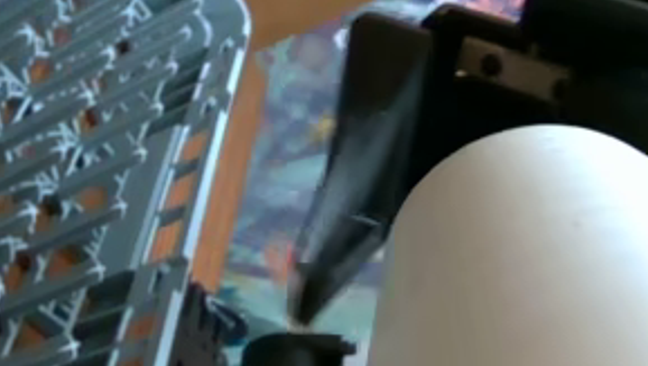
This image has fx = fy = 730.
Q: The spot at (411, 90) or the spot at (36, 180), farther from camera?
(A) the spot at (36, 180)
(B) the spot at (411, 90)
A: A
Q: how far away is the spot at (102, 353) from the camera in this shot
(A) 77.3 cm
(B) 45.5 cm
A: B
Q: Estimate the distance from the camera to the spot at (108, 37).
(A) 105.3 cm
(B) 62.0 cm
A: B
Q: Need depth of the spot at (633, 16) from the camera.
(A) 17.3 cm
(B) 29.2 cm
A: A
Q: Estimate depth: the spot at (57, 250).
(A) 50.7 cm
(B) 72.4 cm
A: A
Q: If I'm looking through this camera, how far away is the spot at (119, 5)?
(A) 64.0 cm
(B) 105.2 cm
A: A
